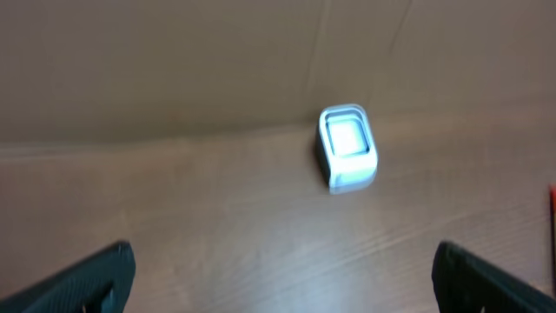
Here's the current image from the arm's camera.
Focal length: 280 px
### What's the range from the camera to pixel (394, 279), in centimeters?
approximately 44.1 centimeters

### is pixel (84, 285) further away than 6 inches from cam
no

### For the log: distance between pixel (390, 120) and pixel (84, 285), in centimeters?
approximately 64.8 centimeters

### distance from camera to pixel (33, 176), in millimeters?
approximately 501 millimeters

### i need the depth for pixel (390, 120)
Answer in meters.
approximately 0.634 meters

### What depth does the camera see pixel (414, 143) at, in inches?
approximately 23.6 inches

